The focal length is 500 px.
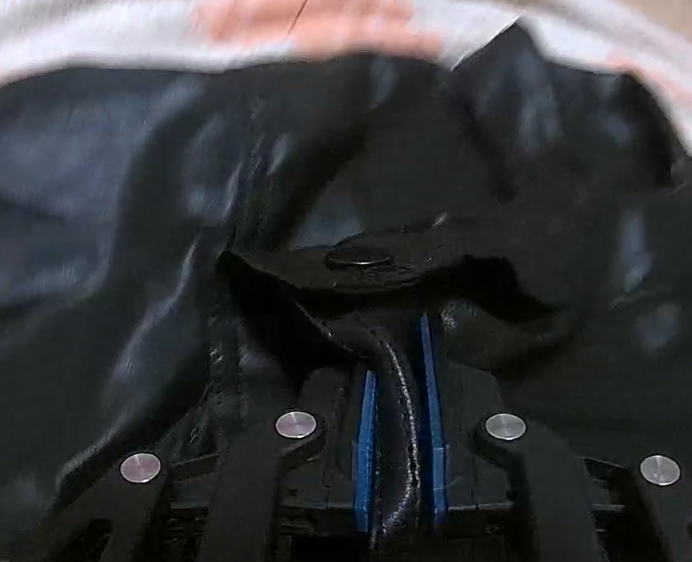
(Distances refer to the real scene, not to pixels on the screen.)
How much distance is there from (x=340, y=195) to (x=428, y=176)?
45 millimetres

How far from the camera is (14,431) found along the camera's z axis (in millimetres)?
105

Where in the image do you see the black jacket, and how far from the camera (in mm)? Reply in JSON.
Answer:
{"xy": [75, 212], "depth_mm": 143}

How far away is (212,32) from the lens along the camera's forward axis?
23.4 centimetres

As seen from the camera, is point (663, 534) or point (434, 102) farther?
point (434, 102)

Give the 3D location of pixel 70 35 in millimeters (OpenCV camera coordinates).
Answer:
(-146, -118, 205)

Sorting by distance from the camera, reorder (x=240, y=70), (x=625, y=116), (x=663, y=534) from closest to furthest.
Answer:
(x=663, y=534) < (x=240, y=70) < (x=625, y=116)

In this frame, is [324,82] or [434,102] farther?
[434,102]

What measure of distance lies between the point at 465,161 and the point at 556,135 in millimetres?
64

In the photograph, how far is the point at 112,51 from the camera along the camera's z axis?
208mm

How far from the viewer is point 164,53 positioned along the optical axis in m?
0.218

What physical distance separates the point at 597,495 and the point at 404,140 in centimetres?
17.5

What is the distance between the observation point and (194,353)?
0.133 meters

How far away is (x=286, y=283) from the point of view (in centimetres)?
12.8

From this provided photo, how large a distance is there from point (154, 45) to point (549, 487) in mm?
247

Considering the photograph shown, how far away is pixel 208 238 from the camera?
0.149 metres

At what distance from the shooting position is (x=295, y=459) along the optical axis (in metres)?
0.076

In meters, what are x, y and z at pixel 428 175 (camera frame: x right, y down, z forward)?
(0.035, -0.045, 0.209)
